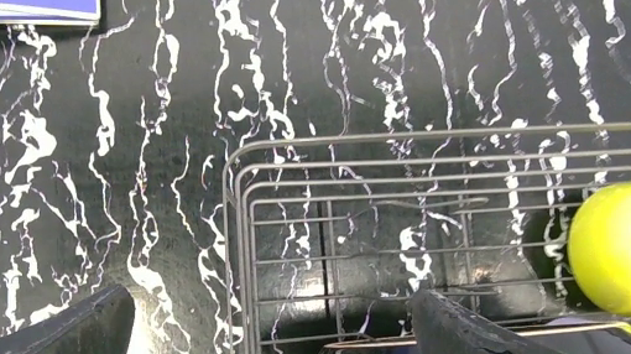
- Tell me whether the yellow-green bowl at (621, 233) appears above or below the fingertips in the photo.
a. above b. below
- a
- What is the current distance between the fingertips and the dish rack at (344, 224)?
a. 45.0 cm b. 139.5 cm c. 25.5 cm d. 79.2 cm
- c
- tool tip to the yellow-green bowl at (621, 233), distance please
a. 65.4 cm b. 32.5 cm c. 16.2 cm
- b
